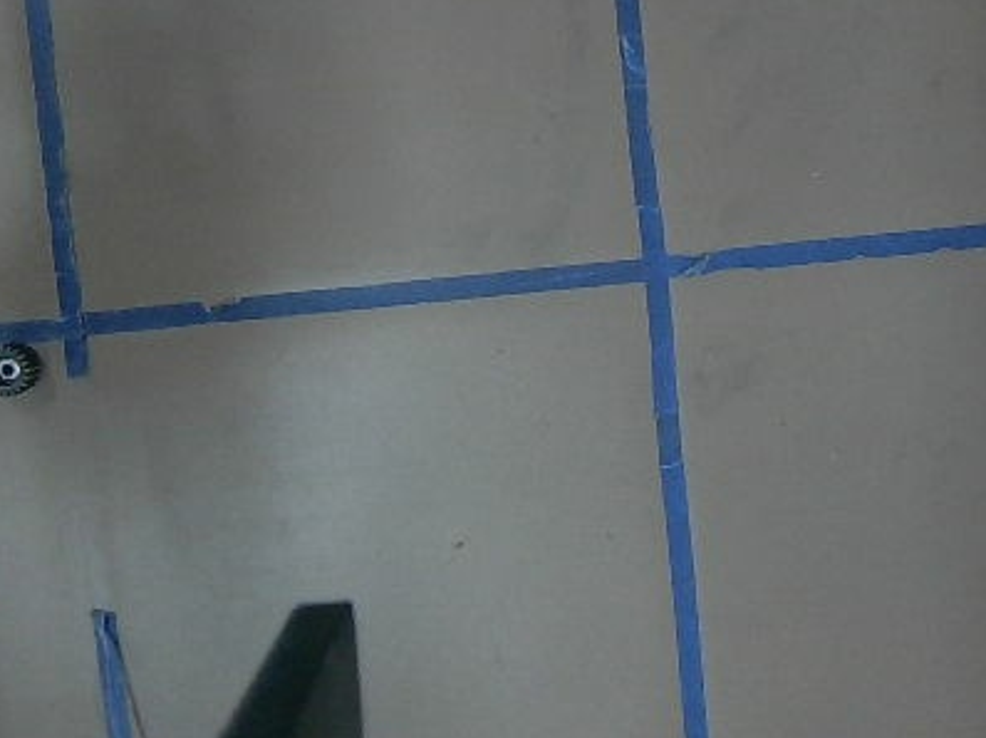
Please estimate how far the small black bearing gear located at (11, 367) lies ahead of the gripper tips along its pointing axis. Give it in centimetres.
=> 31.1
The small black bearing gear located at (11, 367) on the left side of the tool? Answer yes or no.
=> Yes.
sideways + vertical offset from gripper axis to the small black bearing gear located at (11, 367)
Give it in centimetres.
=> left 26.5, down 4.0
